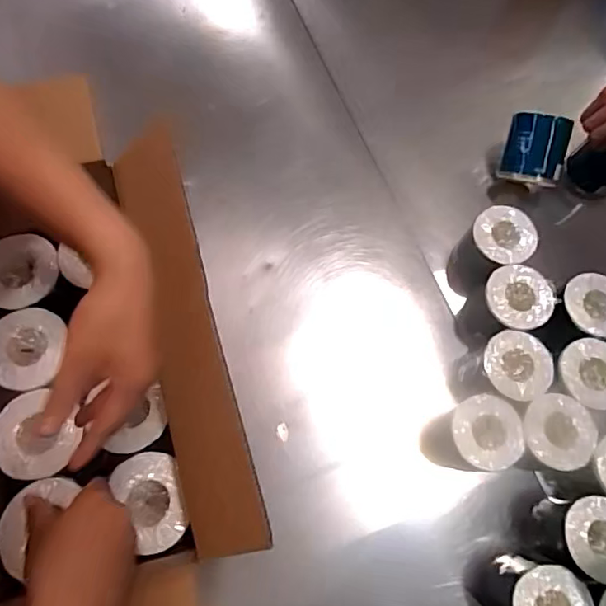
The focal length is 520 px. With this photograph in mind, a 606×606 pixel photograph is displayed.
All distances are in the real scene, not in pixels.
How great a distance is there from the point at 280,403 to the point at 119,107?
59.8cm

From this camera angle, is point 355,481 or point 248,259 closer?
point 355,481

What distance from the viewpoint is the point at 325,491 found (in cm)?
75.0

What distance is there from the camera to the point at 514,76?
3.311 feet

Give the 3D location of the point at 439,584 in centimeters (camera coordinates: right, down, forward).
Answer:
(18.6, 38.1, 74.0)

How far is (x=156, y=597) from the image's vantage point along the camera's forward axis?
0.41 meters

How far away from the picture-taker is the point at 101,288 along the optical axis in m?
0.36

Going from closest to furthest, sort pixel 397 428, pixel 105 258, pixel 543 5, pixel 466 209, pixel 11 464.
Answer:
pixel 105 258
pixel 11 464
pixel 397 428
pixel 466 209
pixel 543 5

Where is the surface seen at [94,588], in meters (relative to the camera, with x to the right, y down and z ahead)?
(-0.150, 0.204, 0.385)

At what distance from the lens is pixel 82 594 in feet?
1.25

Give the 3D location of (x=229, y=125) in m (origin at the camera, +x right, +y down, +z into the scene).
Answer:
(-0.135, -0.326, 0.937)

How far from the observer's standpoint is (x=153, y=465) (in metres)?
0.55

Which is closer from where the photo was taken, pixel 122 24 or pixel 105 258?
pixel 105 258

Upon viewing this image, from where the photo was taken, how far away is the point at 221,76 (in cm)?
100.3

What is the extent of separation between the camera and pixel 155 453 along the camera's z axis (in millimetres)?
557

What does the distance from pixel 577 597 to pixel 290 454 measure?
380 millimetres

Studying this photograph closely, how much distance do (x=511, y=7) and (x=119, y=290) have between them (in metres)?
1.43

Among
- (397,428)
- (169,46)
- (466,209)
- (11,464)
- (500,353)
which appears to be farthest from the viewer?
(169,46)

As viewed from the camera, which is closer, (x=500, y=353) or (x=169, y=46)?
(x=500, y=353)

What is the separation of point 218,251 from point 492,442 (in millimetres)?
499

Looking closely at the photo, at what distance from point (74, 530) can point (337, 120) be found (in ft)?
2.59

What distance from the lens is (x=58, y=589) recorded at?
14.91 inches

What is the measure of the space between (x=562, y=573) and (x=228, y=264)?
615mm
